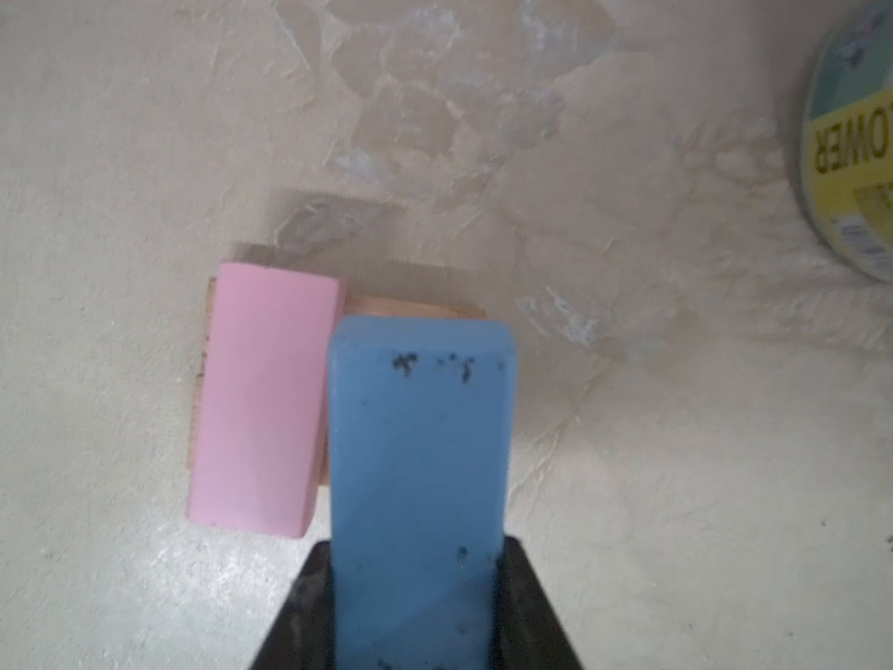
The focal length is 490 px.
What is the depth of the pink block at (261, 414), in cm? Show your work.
True size ~ 5.9 cm
Edges: (246, 529), (282, 270)
Apparent size = sqrt((282 - 246)**2 + (529 - 270)**2) = 261 px
Distance from the camera = focal length * true size / apparent size = 490 * 5.9 / 261 = 11.1 cm
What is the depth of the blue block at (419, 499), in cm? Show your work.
True size ~ 2.8 cm
Edges: (331, 496), (505, 502)
Apparent size = sqrt((505 - 331)**2 + (502 - 496)**2) = 174 px
Distance from the camera = focal length * true size / apparent size = 490 * 2.8 / 174 = 7.9 cm
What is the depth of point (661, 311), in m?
0.15
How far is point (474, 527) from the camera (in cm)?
8.0
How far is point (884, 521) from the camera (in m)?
0.15
